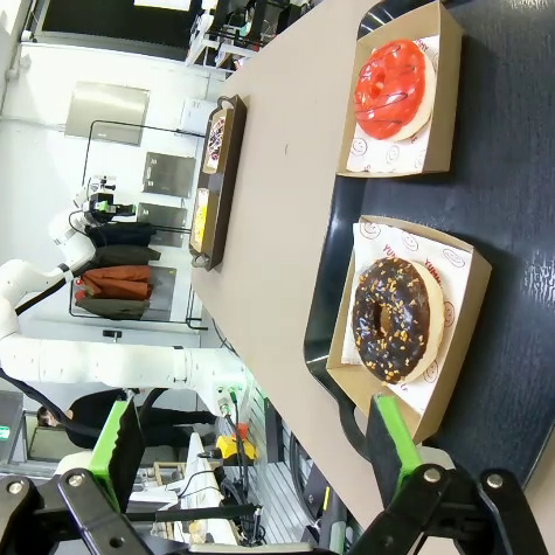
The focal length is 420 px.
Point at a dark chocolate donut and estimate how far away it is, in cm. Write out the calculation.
Position in the image: (397, 319)
Edges: (387, 382), (394, 257)
Span in pixels = √((394 − 387)² + (382 − 257)²) = 125 px
Real span ≈ 9.2 cm
Depth = focal length × real span / span in pixels = 420 × 9.2 / 125 = 30.9 cm
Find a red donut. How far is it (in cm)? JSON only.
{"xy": [394, 85], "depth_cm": 30.3}
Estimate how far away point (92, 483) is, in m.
0.090
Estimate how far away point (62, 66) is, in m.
3.418
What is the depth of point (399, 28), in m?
0.307
